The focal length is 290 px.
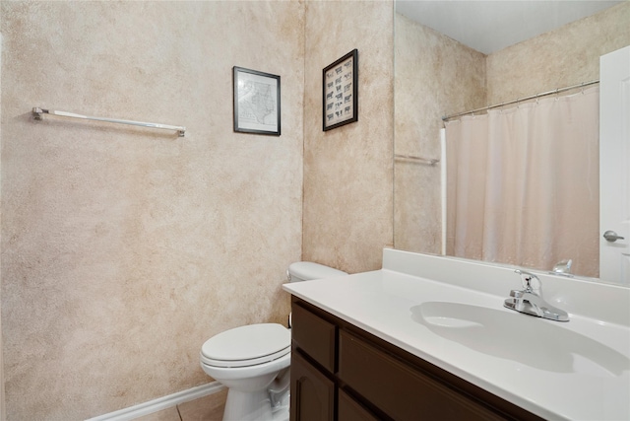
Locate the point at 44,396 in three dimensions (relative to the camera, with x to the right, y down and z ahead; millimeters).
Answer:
(-1261, 868, 1353)

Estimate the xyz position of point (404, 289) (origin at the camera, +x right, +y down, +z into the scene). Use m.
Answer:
(0.32, 0.28, 1.03)

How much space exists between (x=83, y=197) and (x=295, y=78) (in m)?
1.41

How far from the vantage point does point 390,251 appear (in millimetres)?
1289

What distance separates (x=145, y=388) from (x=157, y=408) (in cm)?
13

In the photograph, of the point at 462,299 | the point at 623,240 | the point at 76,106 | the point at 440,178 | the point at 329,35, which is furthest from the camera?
the point at 329,35

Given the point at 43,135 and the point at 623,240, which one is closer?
the point at 623,240

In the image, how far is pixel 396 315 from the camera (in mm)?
775

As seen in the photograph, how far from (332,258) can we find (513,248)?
0.96 meters

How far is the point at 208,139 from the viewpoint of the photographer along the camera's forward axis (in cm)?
169

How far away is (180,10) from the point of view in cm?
160

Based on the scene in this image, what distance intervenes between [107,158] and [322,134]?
3.79ft

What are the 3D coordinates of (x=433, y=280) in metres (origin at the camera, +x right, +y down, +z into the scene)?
(0.45, 0.27, 1.10)

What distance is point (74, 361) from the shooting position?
1.40m

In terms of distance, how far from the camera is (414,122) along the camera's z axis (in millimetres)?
1219

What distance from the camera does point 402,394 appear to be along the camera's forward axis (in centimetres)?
62

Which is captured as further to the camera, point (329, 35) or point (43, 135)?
point (329, 35)

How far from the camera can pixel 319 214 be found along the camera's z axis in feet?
5.94

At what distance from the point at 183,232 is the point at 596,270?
5.60ft

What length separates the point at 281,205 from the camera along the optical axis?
75.5 inches

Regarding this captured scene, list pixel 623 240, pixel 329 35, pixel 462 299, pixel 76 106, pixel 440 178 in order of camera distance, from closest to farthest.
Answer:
pixel 623 240 → pixel 462 299 → pixel 440 178 → pixel 76 106 → pixel 329 35

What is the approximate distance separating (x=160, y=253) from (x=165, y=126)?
678 mm

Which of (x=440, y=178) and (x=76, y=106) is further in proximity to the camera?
(x=76, y=106)
